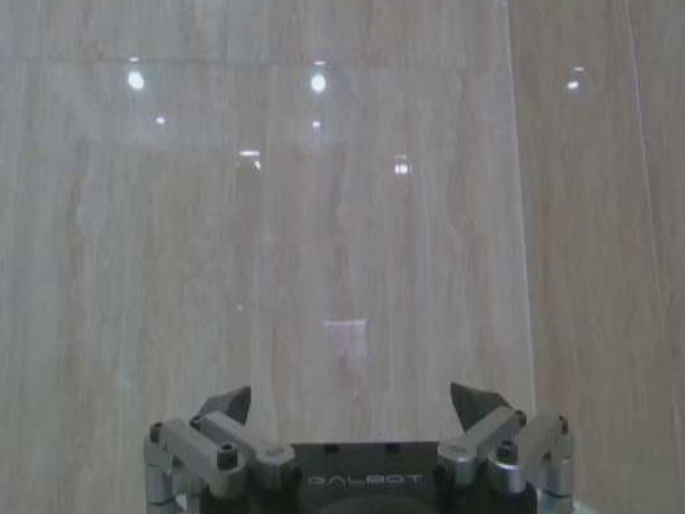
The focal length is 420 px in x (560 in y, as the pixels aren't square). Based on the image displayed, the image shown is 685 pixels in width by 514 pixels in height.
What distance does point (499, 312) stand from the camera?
0.650 metres

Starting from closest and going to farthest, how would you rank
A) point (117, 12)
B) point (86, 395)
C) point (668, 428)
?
point (668, 428)
point (86, 395)
point (117, 12)

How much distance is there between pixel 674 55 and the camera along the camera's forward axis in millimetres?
410

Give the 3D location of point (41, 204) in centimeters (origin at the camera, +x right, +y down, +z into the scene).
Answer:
(-46.0, -6.0, 62.4)

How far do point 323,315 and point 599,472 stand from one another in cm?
39.5

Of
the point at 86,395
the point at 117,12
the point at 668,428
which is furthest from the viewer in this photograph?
the point at 117,12

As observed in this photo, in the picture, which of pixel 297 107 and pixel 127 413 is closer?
pixel 127 413

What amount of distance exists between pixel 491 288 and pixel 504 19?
36.0cm

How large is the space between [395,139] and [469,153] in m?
0.125

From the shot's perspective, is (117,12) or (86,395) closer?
(86,395)

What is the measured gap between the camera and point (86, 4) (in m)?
0.675

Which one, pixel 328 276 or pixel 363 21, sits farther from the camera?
pixel 363 21

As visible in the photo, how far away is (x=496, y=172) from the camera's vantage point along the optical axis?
68.7 centimetres

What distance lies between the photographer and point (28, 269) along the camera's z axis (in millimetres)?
609

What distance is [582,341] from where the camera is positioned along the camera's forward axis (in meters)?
0.547

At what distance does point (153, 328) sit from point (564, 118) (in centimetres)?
63.2

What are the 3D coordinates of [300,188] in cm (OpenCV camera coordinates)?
(-6.8, -8.1, 65.7)

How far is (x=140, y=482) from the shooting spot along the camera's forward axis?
57.5 centimetres

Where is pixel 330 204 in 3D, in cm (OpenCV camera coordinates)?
(-1.9, -6.1, 65.7)

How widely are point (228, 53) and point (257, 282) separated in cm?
28.8

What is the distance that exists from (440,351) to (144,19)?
62.0cm

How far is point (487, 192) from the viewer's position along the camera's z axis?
2.233 feet

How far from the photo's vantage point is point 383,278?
0.646 metres
